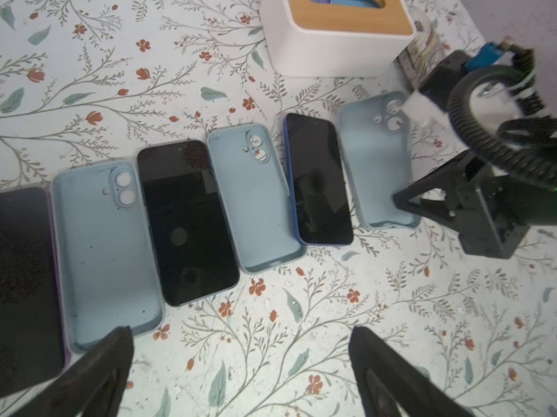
Question: What's the camera depth reading for the point at (417, 295), in centimetres?
Answer: 28.1cm

Question: For this image, determine the depth of the point at (72, 23). In centimetres, please.
Answer: 23.6cm

Question: Out of the point at (402, 186) and the point at (120, 351), which is closer in?
Answer: the point at (120, 351)

Question: Which sits in front relative to the camera, the point at (181, 342) or the point at (272, 297)?
Answer: the point at (181, 342)

Question: How far does the camera sit from the point at (147, 346), in centimetres?
Answer: 18.2cm

Question: Checking: how far is the point at (120, 351) from the point at (147, 346), in centimetres?
Answer: 13.5cm

